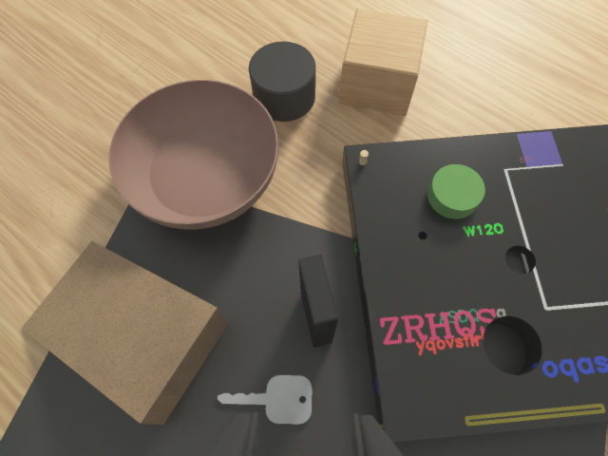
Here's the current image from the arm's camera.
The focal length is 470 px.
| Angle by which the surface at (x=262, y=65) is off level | 0 deg |
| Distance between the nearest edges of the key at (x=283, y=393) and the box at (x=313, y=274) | 1.8 cm |
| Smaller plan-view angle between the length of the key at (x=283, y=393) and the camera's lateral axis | 1 deg |
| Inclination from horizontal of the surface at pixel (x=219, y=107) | 49 deg |
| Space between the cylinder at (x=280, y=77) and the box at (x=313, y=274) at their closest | 12.9 cm |
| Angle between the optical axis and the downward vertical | 23 deg |
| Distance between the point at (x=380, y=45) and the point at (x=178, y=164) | 15.9 cm |
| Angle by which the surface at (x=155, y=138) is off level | 39 deg |
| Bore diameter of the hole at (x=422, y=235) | 0.5 cm |
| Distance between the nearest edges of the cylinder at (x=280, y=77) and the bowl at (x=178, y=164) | 1.0 cm |
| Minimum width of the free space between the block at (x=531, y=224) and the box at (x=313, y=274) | 2.1 cm |
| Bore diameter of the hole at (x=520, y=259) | 1.8 cm |
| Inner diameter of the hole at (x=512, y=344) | 3.2 cm |
